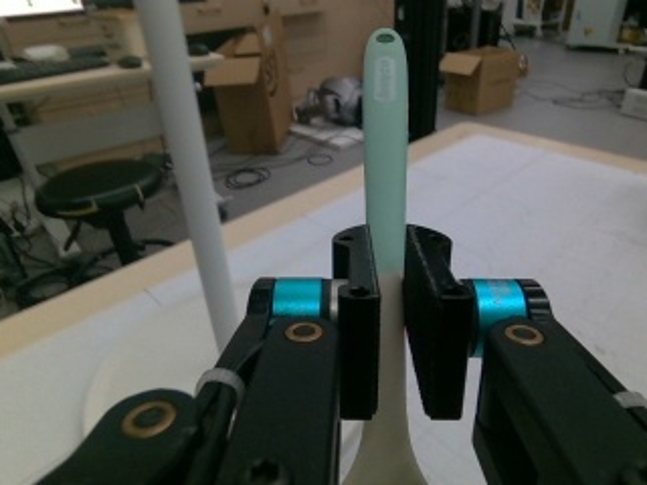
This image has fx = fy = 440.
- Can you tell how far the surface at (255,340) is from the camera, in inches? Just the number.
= 3.0
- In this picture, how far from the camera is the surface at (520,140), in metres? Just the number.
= 0.766
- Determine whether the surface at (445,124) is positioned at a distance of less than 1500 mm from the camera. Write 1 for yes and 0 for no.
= 0
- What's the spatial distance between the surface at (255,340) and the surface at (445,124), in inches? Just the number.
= 118.2
